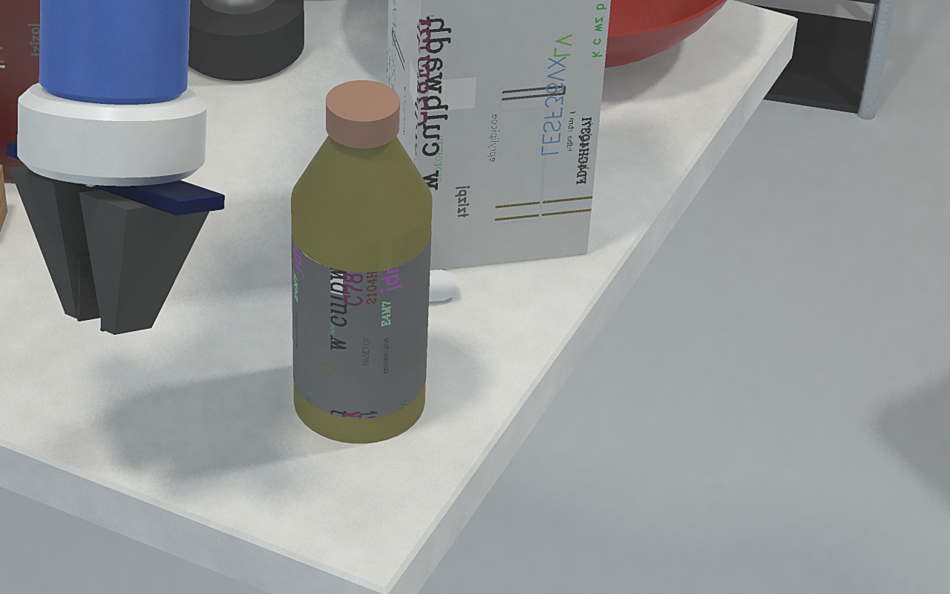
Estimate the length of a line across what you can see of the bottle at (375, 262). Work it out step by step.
Real size ≈ 5.8 cm
Edge pixels: (292, 262), (430, 262)
Size in pixels = 430 − 292 = 138 px
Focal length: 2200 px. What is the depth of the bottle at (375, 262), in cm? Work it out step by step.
Depth = focal length × real size / size in pixels = 2200 × 5.8 / 138 = 92.5 cm
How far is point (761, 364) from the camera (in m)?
2.344
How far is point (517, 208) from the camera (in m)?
1.049
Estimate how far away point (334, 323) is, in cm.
92.4
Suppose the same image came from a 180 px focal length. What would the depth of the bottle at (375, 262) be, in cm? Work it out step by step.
Depth = focal length × real size / size in pixels = 180 × 5.8 / 138 = 7.6 cm
